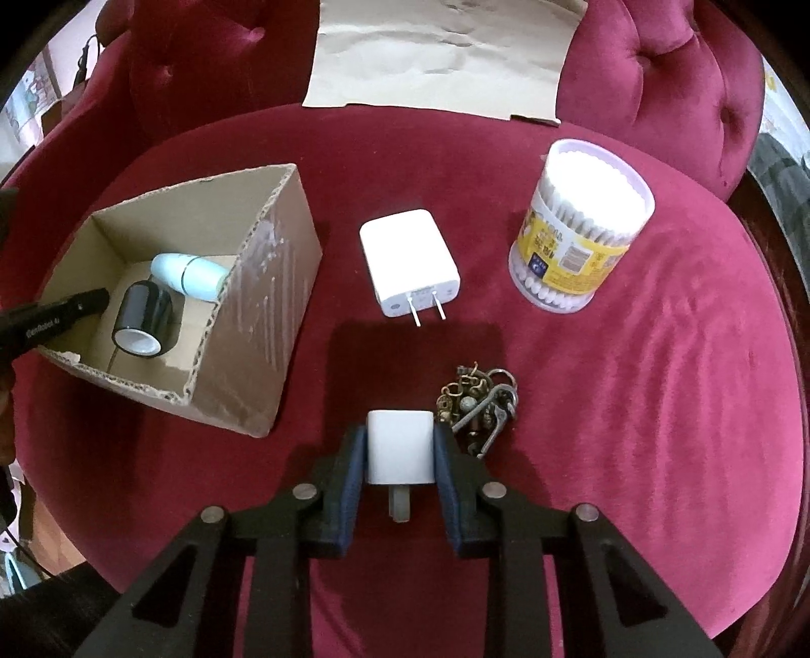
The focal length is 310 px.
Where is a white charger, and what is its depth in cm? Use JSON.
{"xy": [411, 265], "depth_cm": 14.8}
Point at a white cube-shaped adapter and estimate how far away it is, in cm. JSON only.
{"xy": [400, 437], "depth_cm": 11.2}
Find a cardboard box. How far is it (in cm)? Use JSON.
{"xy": [223, 373], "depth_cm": 9.3}
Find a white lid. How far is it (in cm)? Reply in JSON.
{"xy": [133, 341], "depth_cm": 13.5}
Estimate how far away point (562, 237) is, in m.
0.117
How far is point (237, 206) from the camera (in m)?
0.143
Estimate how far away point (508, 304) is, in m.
0.164
